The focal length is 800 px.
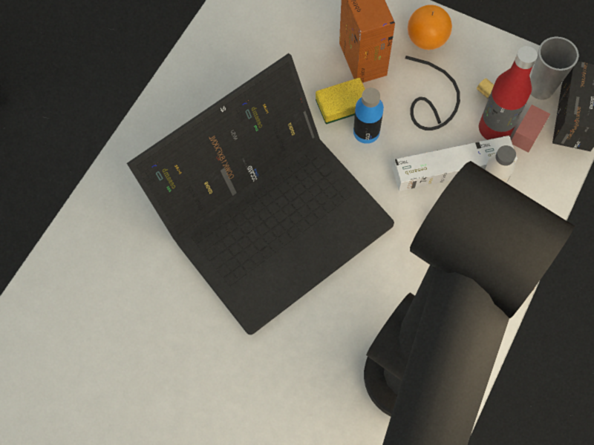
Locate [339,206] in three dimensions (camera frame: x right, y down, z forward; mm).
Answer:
(73, -27, 1359)

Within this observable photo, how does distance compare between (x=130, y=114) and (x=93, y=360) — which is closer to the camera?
(x=93, y=360)

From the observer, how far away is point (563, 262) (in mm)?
2124

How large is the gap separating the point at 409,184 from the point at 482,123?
0.571 ft

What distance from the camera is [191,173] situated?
1.28m

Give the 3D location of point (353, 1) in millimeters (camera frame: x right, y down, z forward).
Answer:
(94, -370, 1333)

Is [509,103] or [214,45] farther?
[214,45]

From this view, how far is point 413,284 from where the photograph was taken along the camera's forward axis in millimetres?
1317

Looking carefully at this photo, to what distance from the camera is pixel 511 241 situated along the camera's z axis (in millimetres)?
715

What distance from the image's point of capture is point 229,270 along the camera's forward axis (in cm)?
132.1

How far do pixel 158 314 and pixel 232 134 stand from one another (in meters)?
0.32

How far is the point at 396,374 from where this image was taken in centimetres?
106.0

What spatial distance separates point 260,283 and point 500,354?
404 millimetres

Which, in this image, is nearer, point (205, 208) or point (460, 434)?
point (460, 434)

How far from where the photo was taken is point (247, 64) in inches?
58.37

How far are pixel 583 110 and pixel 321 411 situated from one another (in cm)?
66.6

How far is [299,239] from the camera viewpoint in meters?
1.34
